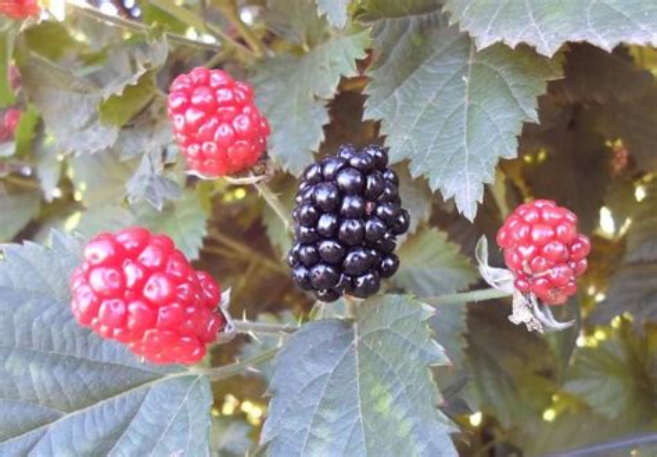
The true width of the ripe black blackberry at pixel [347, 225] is 19 millimeters.
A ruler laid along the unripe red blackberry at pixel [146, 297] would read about 23 millimeters.
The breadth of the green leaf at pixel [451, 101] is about 32 millimeters.
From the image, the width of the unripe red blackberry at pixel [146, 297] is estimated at 16 millimeters.
